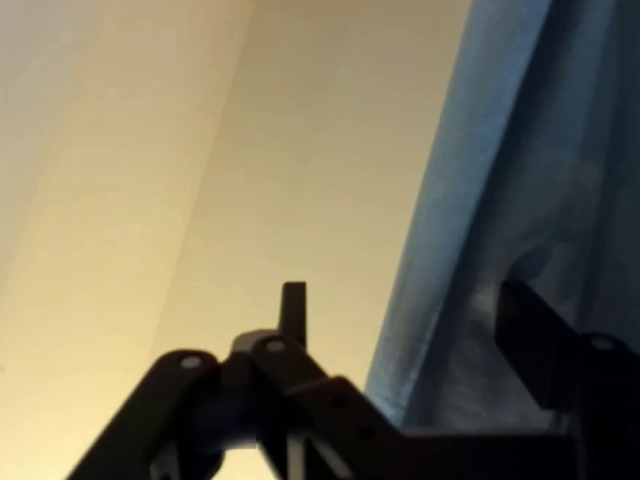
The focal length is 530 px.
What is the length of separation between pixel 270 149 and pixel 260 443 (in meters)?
0.784

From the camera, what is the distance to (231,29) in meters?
0.806

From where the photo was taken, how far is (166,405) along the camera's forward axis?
0.325 feet

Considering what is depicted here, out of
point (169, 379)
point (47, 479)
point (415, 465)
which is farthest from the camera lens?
point (47, 479)

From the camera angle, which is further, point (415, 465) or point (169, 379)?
point (169, 379)

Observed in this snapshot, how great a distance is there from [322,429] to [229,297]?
0.837 m

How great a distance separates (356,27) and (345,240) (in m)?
0.346

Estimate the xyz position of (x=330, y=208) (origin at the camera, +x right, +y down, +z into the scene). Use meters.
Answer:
(0.016, -0.051, 0.879)

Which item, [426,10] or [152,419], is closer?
[152,419]

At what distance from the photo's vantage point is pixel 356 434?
0.284 feet

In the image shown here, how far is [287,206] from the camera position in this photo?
0.884m

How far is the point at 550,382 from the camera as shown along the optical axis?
0.133 meters

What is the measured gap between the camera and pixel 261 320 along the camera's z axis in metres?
0.905

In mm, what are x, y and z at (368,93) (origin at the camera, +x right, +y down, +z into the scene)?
(78, -238, 866)

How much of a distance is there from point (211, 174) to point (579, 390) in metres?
0.833

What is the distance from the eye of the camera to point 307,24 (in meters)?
0.865

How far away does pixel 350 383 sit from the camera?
3.93 inches

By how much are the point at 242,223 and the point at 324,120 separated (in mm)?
218

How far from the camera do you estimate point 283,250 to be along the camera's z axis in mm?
892

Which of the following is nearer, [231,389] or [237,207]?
[231,389]

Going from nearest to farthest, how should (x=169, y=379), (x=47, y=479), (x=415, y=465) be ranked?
1. (x=415, y=465)
2. (x=169, y=379)
3. (x=47, y=479)

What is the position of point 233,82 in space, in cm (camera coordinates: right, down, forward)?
(-14.3, -25.8, 86.9)

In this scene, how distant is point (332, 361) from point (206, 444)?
2.643 ft
